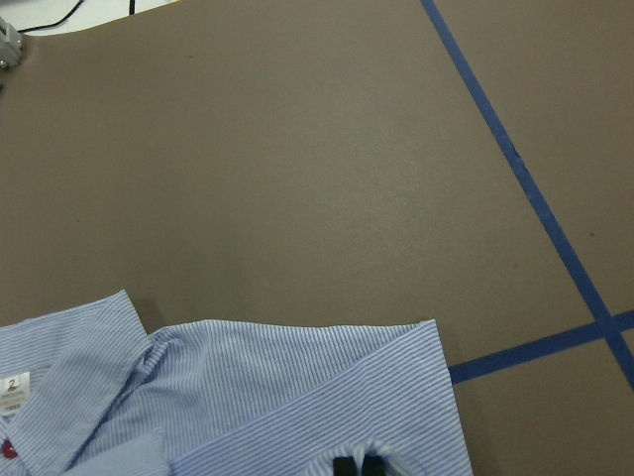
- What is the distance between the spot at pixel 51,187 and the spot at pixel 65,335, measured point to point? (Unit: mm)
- 127 millimetres or so.
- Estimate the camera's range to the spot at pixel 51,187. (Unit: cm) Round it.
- About 37 centimetres.
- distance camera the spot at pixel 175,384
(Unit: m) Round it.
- Looks like 0.29 metres.
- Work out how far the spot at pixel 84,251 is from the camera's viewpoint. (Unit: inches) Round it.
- Estimated at 13 inches.
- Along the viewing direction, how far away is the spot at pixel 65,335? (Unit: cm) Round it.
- That's 31 centimetres.
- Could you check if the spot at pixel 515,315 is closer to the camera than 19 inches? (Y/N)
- Y
